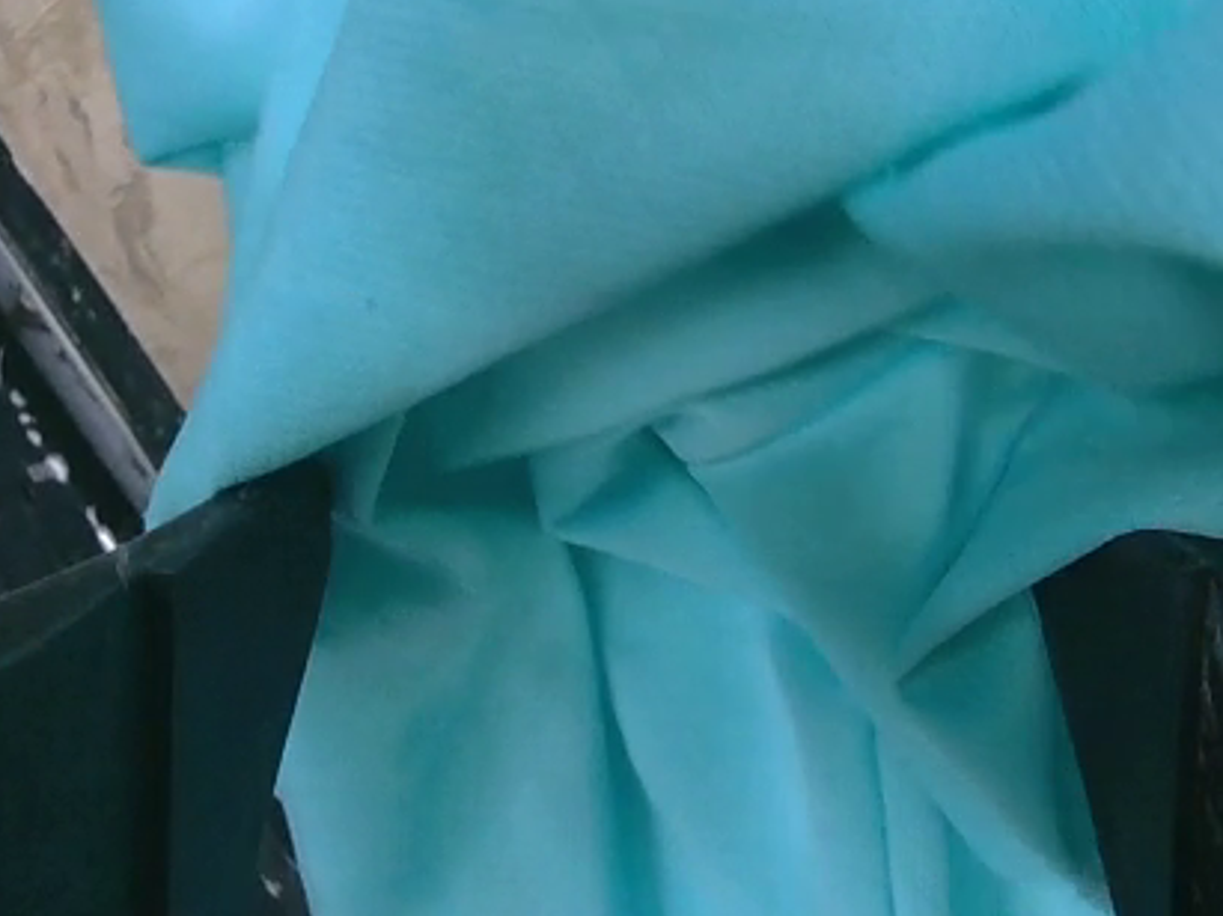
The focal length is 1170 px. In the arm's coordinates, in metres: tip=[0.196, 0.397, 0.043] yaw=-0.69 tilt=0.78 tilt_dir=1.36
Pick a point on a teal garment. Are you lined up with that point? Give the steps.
Teal garment: at (852, 123)
Going straight down, the gripper lands at: (674, 478)
Error right in the image: about 0.028 m
Error up in the image: about 0.044 m
Image right, in the arm's axes = (cos(yaw), sin(yaw)) = (cos(-0.69), sin(-0.69)) = (0.771, -0.637)
Image up, in the arm's axes = (-sin(yaw), cos(yaw)) = (0.637, 0.771)
Move = error right * image right + error up * image up = 0.028 * (0.771, -0.637) + 0.044 * (0.637, 0.771) = (0.050, 0.016) m
New position = tip + move = (0.196, 0.397) + (0.050, 0.016) = (0.246, 0.413) m
Distance to move = sqrt(0.050^2 + 0.016^2) = 0.052 m
Lined up (within 0.02 m)? 0.052 >= 0.02, so no
